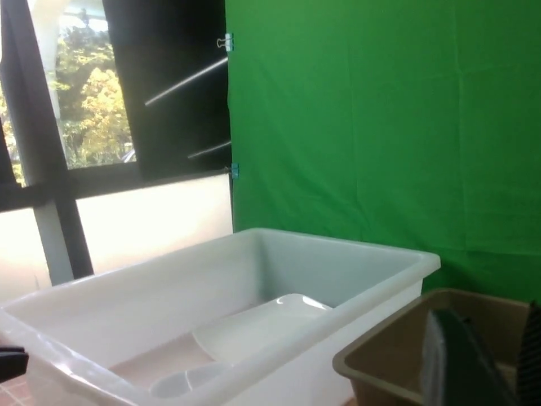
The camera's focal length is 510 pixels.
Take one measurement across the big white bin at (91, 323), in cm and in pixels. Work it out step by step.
True size ≈ 53.3 cm
Opposite edges: (27, 377), (437, 257)
Size in pixels = sqrt((437 - 27)^2 + (377 - 257)^2) = 427 px
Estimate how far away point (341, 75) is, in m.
0.828
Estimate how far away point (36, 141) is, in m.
1.085
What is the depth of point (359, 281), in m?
0.837
